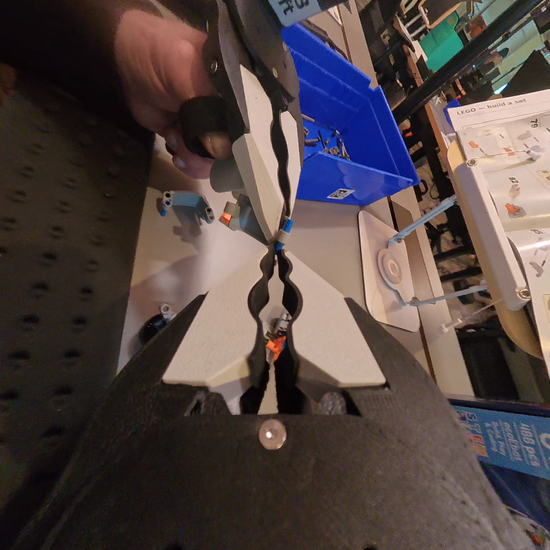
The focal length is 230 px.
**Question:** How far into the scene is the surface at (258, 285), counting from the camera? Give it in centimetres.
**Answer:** 10.1 centimeters

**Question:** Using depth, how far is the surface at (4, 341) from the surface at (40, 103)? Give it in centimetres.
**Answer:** 18.4 centimeters

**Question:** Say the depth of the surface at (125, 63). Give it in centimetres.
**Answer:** 16.5 centimeters

